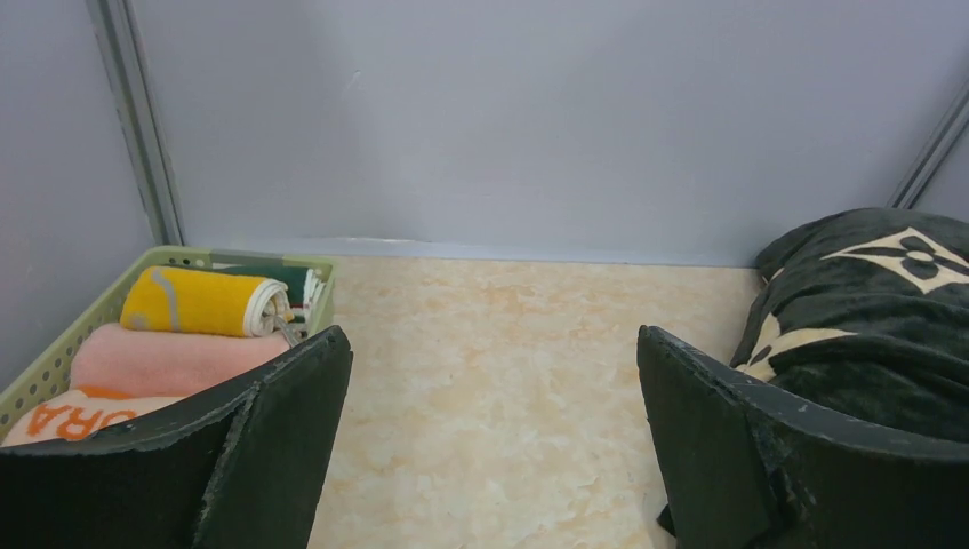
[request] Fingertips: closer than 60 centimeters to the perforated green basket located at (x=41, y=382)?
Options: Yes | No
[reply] Yes
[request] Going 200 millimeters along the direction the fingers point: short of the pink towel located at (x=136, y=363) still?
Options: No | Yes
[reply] No
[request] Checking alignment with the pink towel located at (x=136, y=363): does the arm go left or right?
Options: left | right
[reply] left
